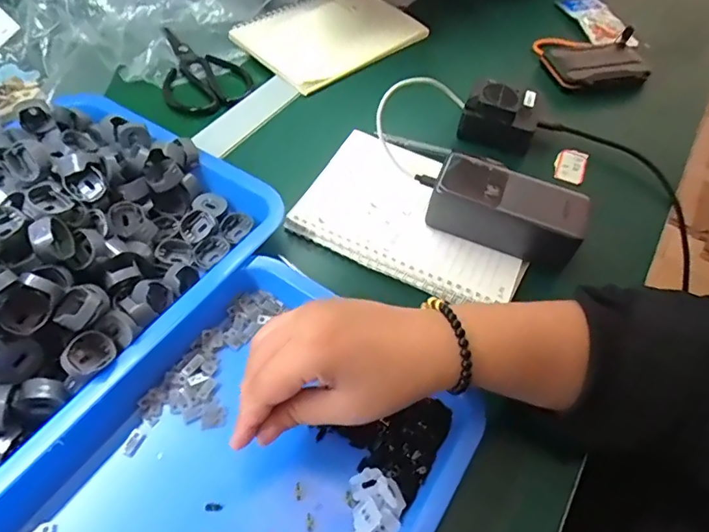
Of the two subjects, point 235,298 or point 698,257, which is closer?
point 235,298

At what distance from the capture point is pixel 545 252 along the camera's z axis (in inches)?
17.00

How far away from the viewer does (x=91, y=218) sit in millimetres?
389

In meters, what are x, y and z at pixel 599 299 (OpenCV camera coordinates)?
(0.169, 0.023, 0.350)

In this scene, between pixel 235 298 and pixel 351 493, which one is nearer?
pixel 351 493

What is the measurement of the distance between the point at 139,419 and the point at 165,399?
2.0cm

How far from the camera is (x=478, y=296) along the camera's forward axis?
42.0 cm

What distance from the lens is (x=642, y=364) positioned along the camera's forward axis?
13.30 inches

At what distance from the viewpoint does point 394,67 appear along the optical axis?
669mm

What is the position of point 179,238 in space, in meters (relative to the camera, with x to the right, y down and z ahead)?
(-0.142, -0.023, 0.432)

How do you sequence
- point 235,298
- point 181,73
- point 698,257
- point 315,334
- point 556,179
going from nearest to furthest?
point 315,334
point 235,298
point 556,179
point 181,73
point 698,257

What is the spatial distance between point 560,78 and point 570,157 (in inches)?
5.33

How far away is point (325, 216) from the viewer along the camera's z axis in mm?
456

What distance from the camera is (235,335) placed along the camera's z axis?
392mm

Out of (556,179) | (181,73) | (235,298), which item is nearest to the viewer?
(235,298)

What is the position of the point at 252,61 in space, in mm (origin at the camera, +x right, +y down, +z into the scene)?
(-117, -236, 605)

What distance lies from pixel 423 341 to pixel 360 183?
0.22m

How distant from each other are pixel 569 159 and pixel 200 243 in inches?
14.66

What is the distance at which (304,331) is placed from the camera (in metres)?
0.28

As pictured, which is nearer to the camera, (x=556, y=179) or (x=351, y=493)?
(x=351, y=493)

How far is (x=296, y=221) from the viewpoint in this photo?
45.2cm

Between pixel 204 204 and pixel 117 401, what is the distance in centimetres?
17.3

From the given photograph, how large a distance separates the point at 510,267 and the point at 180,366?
28.1 cm
